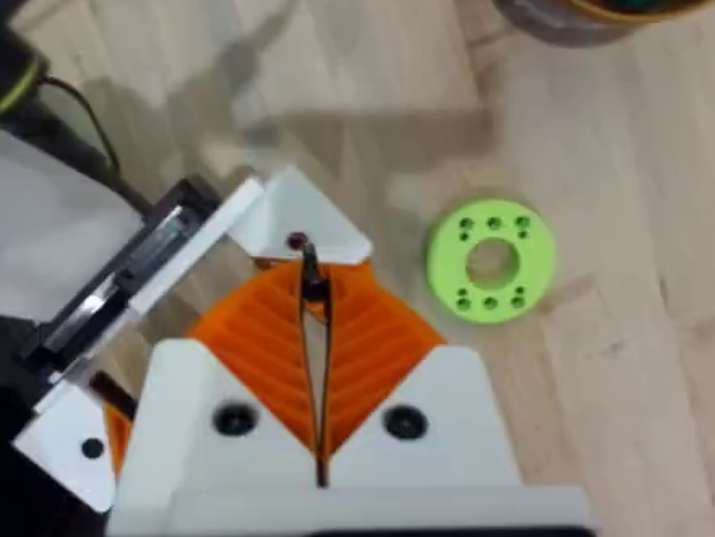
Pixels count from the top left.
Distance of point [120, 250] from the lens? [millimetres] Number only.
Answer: 222
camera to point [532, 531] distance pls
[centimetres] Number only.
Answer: 10.2
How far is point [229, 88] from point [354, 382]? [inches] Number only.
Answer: 11.7
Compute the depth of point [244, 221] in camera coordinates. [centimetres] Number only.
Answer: 23.9
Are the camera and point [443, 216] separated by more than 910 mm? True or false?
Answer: False
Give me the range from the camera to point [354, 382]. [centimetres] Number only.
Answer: 14.8
